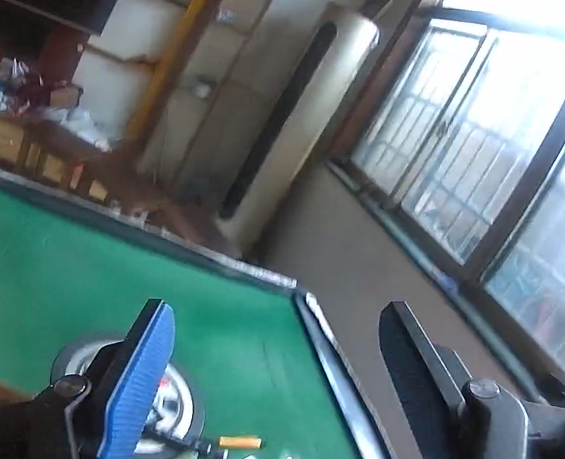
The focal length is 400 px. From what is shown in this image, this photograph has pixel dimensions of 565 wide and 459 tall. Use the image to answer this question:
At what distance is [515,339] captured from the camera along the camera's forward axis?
3.857ft

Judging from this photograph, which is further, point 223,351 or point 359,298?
point 359,298

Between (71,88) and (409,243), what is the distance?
2109 mm

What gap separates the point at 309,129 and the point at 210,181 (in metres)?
0.753

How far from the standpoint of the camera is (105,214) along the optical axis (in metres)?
0.828

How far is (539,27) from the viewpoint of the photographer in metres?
1.412

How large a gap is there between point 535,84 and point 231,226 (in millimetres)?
1907

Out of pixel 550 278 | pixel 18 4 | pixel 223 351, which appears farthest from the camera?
pixel 18 4

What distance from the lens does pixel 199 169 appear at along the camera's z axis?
8.455 ft

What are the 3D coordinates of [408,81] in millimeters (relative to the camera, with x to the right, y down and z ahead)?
(804, -929, 2353)

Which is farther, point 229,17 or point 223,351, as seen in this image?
point 229,17

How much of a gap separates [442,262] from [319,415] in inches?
44.37

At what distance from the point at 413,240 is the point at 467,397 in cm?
177.9

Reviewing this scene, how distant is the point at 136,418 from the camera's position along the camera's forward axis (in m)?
0.085

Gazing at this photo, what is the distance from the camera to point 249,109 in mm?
2465

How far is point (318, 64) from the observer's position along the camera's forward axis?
84.46 inches

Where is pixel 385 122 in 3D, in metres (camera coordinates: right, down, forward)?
(0.663, -0.674, 2.455)

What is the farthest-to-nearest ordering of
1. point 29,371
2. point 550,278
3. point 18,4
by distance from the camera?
point 18,4, point 550,278, point 29,371

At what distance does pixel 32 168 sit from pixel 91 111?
2.629 feet

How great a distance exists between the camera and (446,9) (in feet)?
6.595

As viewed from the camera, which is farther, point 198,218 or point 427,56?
point 427,56

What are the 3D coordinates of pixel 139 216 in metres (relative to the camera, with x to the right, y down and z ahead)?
(-0.598, -0.048, 1.618)

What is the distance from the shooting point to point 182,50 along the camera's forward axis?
2225 mm
